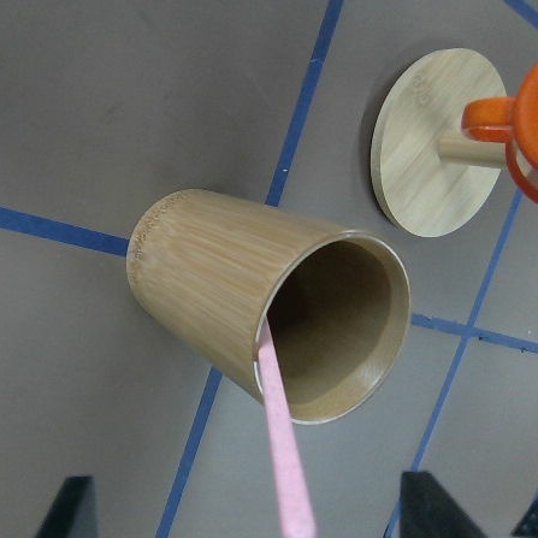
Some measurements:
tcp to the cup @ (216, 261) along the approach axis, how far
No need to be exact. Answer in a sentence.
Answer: In the gripper's forward direction, the gap from the tips to the cup @ (216, 261) measures 8 cm.
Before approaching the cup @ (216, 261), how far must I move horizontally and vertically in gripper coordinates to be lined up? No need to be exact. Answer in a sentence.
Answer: In the gripper frame, pointing the fingers straight at the cup @ (216, 261) calls for a shift of 1 cm left and 6 cm up.
